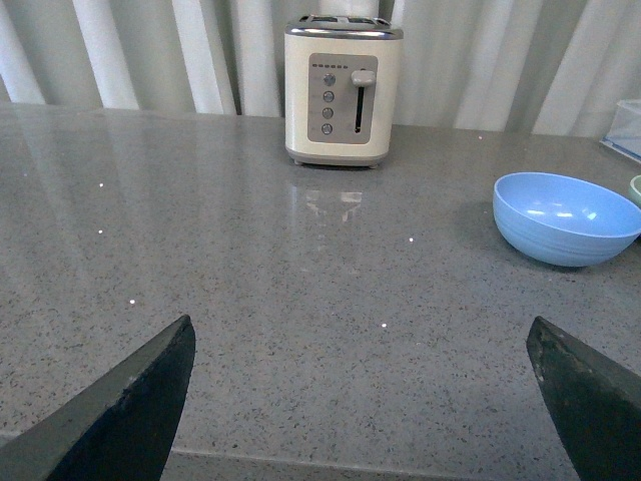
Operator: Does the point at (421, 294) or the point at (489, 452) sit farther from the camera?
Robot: The point at (421, 294).
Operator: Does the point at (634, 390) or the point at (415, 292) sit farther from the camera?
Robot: The point at (415, 292).
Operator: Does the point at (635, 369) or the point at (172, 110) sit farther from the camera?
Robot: The point at (172, 110).
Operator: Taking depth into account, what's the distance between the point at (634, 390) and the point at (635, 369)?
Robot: 10.7 inches.
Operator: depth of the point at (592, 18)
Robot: 25.8 inches.
